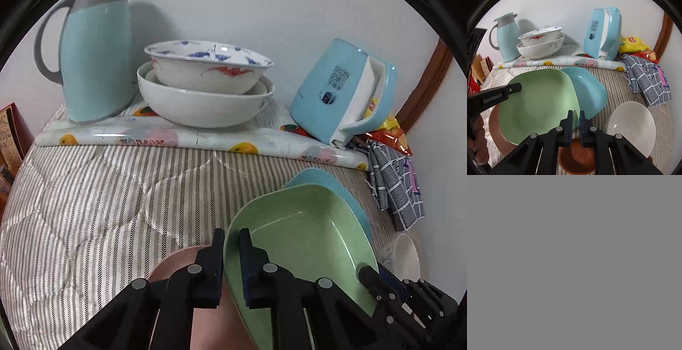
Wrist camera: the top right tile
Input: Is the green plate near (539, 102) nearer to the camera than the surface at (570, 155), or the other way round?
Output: the surface at (570, 155)
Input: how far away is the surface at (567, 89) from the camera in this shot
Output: 156 millimetres
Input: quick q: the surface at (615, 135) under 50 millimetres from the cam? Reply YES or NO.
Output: NO
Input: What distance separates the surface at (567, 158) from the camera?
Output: 110 millimetres
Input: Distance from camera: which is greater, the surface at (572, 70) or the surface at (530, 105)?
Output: the surface at (572, 70)
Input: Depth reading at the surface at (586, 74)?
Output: 212 millimetres
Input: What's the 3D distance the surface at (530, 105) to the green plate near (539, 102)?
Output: 22 millimetres
